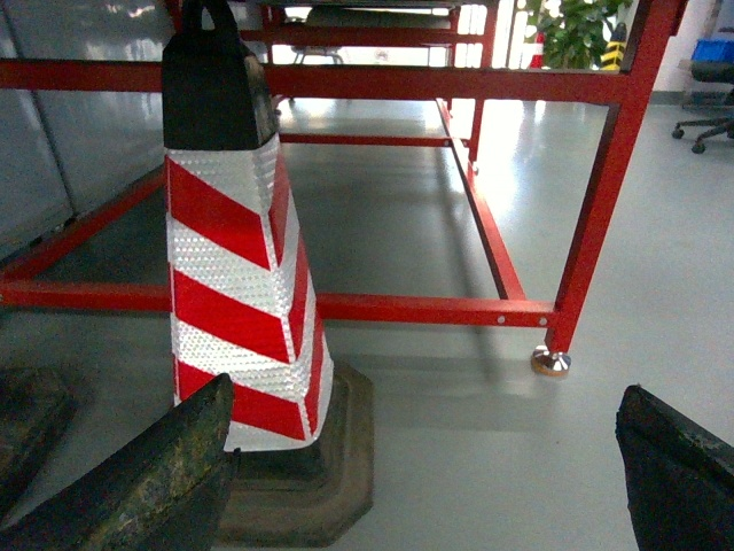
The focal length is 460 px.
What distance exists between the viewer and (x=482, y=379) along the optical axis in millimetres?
910

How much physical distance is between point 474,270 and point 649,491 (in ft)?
3.99

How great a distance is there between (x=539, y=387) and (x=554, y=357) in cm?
7.3

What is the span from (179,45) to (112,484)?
0.50 meters

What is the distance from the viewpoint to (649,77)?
0.64 m

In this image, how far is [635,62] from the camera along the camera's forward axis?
0.64 meters

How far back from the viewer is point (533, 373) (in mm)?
924

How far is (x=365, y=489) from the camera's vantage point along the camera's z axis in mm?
675

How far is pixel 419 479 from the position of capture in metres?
0.71

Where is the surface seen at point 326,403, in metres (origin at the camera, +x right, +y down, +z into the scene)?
(-0.076, 0.184, 0.709)

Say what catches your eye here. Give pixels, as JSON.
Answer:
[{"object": "office chair", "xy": [713, 71]}, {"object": "potted plant", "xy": [580, 30]}]

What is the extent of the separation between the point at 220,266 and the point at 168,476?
1.595 feet

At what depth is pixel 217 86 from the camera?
0.46 m

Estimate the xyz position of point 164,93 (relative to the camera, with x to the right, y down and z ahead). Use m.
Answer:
(-0.211, -0.191, 0.457)

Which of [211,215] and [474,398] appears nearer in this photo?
[211,215]

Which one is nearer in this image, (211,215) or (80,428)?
(211,215)

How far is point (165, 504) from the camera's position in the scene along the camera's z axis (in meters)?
0.07

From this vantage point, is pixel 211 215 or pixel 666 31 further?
pixel 666 31
